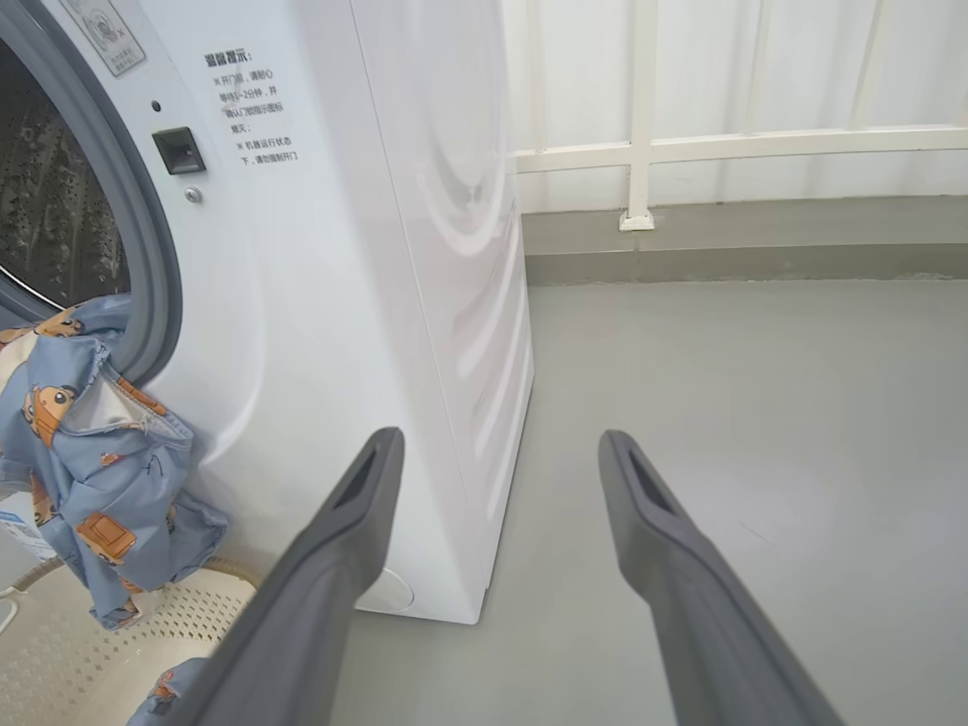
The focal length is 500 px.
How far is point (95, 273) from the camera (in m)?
0.519
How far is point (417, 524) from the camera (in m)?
0.340
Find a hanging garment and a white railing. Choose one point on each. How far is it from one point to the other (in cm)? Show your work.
Hanging garment: pixel (86, 445), depth ≈ 31.0 cm
White railing: pixel (750, 142), depth ≈ 80.7 cm
Difference in the image plane ≈ 80.4 cm
Depth difference = 80.7 - 31.0 = 49.7 cm
Straight-line distance = √(difference in the image plane² + depth difference²) = √(80.4² + 49.7²) = 94.5 cm
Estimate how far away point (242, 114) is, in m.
0.194
